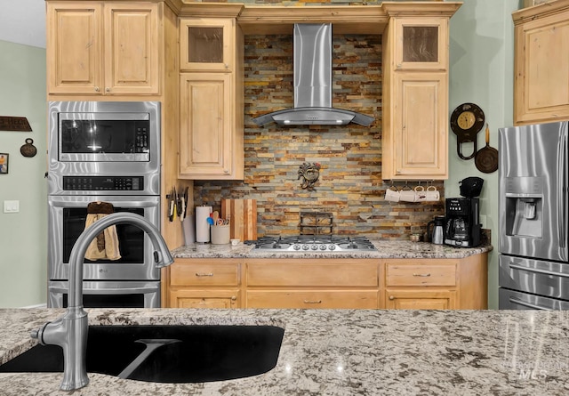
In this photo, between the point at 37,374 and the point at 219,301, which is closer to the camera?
the point at 37,374

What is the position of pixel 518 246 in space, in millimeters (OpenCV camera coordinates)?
(1664, 341, 2775)

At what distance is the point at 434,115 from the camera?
2.98 m

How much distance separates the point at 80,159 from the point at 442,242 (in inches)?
109

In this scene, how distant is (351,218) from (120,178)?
1.89 metres

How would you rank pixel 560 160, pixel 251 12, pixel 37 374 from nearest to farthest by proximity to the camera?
pixel 37 374
pixel 560 160
pixel 251 12

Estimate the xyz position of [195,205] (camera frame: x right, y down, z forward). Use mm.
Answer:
(-781, 62, 3416)

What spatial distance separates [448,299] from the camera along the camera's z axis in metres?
2.73

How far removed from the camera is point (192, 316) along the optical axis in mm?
1259

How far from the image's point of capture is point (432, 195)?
319 centimetres

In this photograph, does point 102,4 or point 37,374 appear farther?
point 102,4

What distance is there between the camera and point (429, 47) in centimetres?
301

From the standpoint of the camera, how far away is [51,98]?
274 centimetres

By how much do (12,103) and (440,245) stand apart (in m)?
4.35

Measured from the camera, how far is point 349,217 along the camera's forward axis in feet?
11.2

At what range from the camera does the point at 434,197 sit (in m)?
3.19

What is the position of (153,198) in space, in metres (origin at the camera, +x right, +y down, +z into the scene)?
(-0.90, 0.00, 2.69)

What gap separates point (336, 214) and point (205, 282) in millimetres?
1297

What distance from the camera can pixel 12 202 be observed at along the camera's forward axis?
4.01m

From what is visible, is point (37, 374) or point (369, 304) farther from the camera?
point (369, 304)

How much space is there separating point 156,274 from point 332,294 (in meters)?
1.23

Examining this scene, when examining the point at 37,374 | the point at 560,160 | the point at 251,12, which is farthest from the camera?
the point at 251,12

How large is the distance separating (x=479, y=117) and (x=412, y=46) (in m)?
0.80
